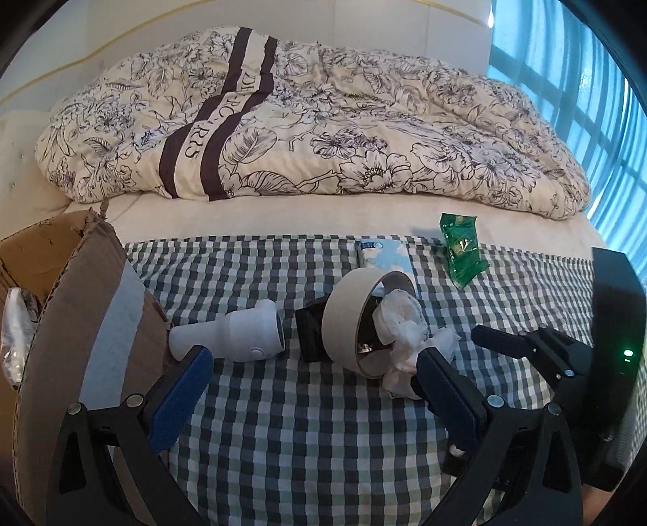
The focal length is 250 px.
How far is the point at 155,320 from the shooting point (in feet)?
0.507

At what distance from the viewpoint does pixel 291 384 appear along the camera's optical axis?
184 millimetres

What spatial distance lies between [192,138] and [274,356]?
1.269 ft

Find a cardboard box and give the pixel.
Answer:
(60, 283)

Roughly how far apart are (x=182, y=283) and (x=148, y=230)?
6.24 inches

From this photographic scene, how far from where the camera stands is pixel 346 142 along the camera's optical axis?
0.339m

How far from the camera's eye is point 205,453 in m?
0.141

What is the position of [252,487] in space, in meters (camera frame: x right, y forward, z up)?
(-0.043, 0.126, -0.148)

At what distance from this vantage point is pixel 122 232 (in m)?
0.321

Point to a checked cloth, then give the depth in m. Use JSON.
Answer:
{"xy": [307, 425], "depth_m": 0.162}

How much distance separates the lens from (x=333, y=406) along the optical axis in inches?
6.78

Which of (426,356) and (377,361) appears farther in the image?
(377,361)

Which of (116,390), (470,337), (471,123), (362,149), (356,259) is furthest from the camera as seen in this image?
(471,123)

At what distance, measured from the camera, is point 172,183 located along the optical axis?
1.147 ft

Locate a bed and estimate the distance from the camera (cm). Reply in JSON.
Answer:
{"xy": [283, 214], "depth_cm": 33.2}

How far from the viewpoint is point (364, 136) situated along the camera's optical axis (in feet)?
1.121

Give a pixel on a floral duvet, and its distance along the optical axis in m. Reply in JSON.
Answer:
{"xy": [323, 133], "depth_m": 0.356}

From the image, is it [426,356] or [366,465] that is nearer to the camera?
[426,356]

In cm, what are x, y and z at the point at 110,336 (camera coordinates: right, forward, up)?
(-10.9, 9.8, -3.1)

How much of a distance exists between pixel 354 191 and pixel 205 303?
0.857 ft

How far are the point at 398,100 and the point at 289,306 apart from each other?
0.571m
